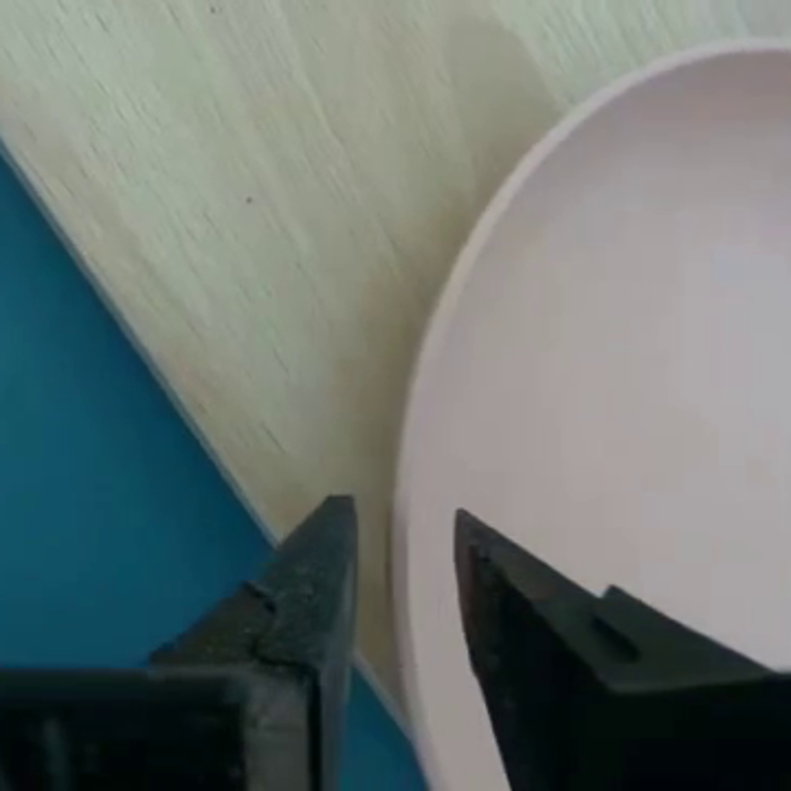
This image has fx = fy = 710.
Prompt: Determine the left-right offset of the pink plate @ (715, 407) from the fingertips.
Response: 0.081m to the right.

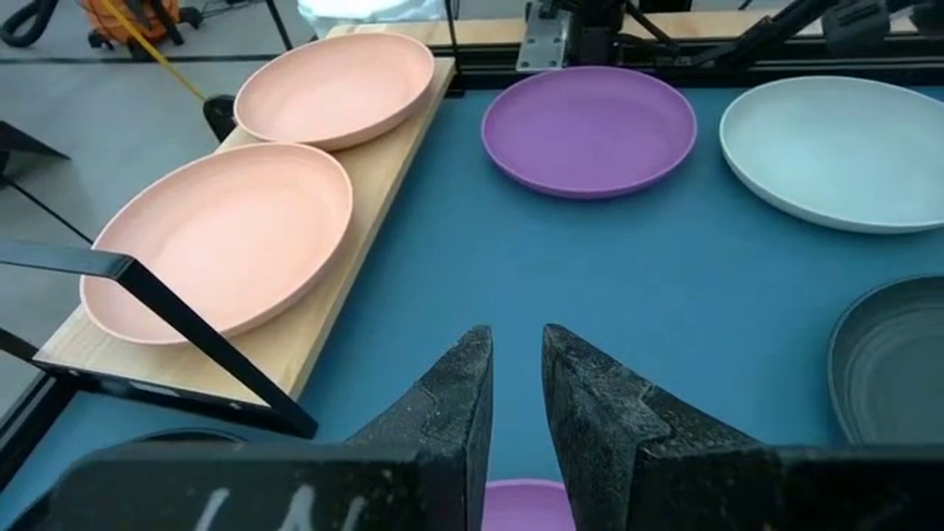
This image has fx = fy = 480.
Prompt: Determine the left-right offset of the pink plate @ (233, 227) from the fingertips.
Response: 0.207m to the left.

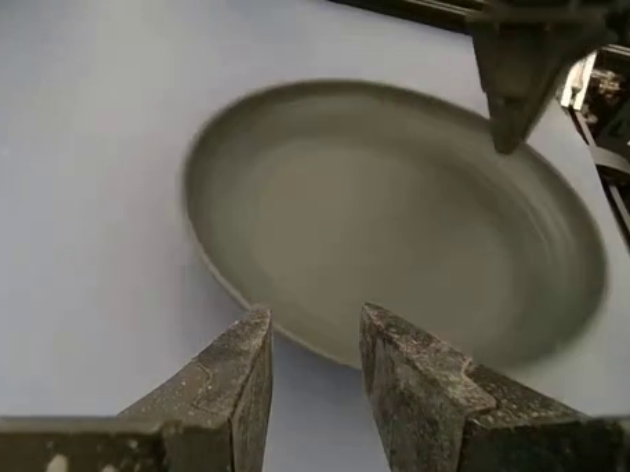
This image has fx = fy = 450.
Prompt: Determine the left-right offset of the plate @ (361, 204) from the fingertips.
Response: 0.037m to the right.

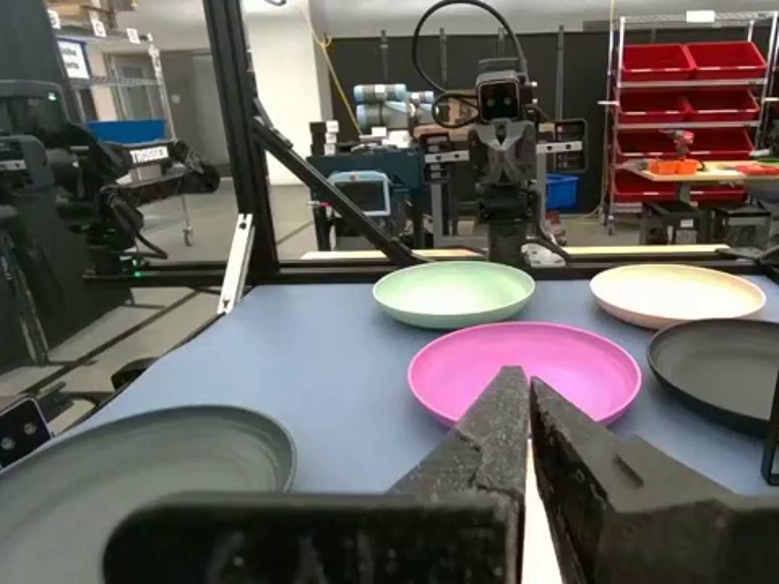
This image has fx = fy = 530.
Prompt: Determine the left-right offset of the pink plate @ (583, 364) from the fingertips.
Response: 0.092m to the right.

